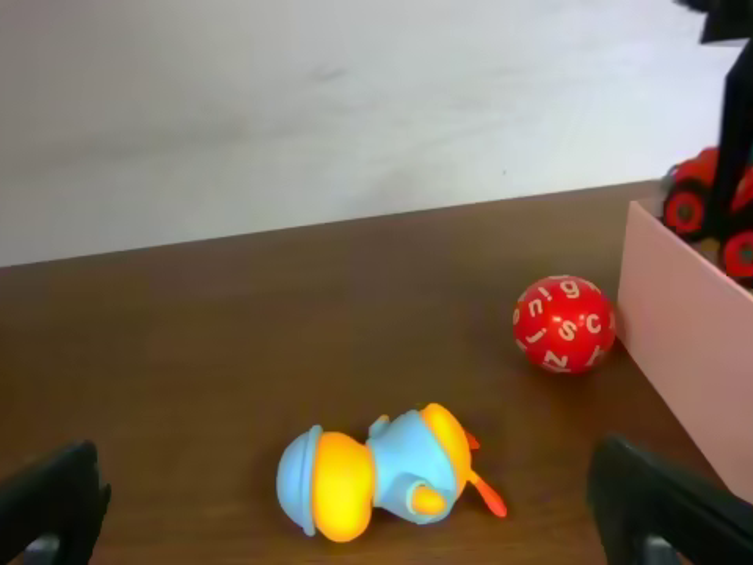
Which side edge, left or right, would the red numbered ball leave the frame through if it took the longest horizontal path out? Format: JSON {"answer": "left"}
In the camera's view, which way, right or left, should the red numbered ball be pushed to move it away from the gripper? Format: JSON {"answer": "right"}
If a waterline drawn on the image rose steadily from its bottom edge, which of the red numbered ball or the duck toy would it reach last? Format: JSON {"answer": "the red numbered ball"}
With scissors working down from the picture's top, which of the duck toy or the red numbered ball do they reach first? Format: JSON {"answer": "the red numbered ball"}
